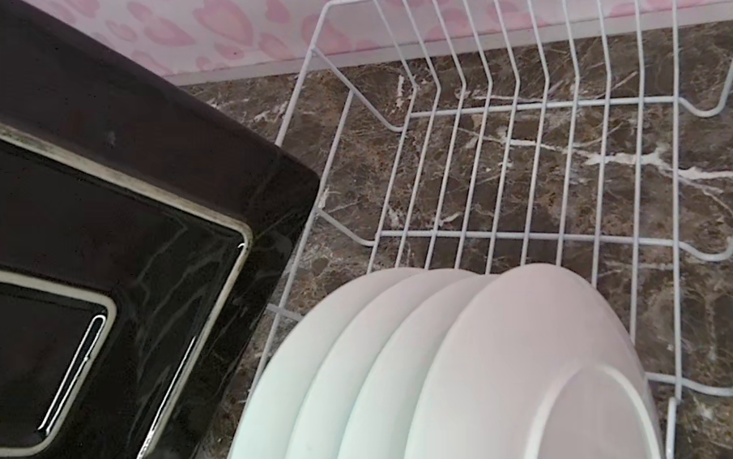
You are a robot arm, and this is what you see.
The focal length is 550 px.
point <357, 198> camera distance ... 51 centimetres
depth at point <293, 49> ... 66 centimetres
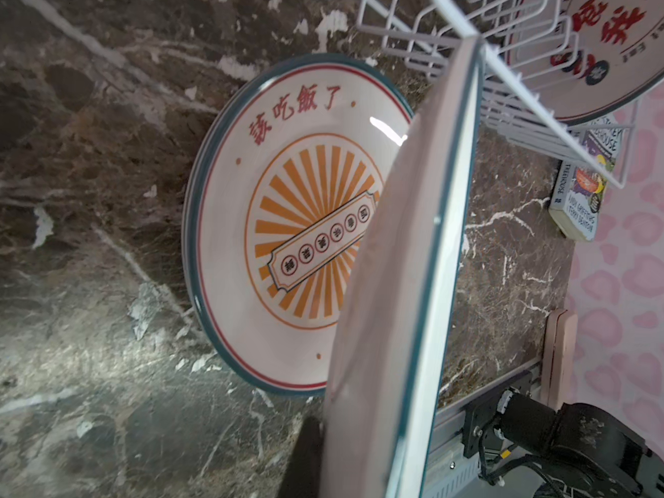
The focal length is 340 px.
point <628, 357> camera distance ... 65 centimetres
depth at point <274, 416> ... 25 centimetres
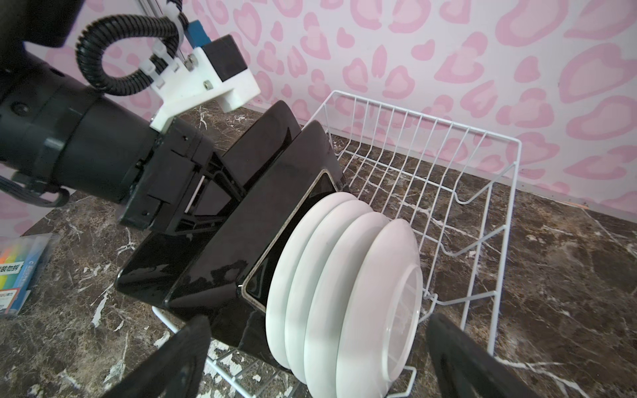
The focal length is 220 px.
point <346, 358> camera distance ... 18 centimetres
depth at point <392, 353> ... 20 centimetres
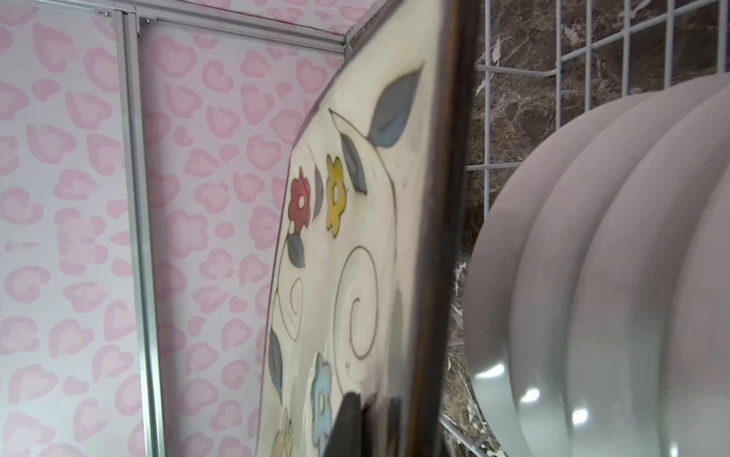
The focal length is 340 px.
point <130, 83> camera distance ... 60 centimetres
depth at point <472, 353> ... 15 centimetres
